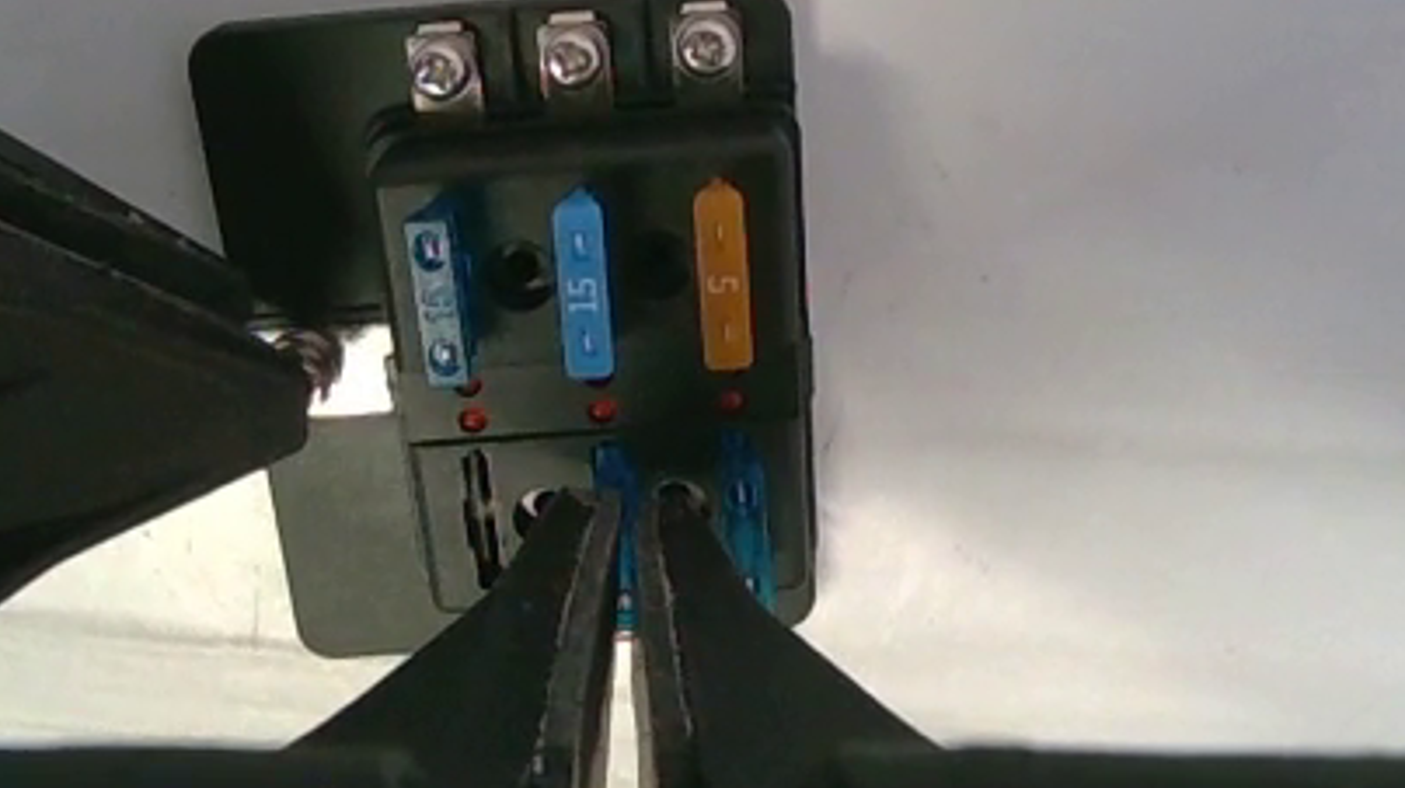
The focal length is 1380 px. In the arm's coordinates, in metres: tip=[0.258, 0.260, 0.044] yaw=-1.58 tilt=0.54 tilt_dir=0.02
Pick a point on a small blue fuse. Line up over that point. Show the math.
Small blue fuse: at (434, 242)
Where the gripper would land: (601, 483)
Gap right in the image ≈ -0.016 m
Gap up in the image ≈ 0.029 m
Image right, in the arm's axes = (cos(yaw), sin(yaw)) = (cos(-1.58), sin(-1.58)) = (-0.009, -1.000)
Image up, in the arm's axes = (-sin(yaw), cos(yaw)) = (1.000, -0.009)
Move = gap right × image right + gap up × image up = -0.016 × (-0.009, -1.000) + 0.029 × (1.000, -0.009) = (0.029, 0.016) m
Goal = tip + move = (0.258, 0.260) + (0.029, 0.016) = (0.287, 0.276) m
Distance to move = √(0.029² + 0.016²) = 0.033 m
Lined up to begin with (within 0.02 m)? 0.033 ≥ 0.02, so no
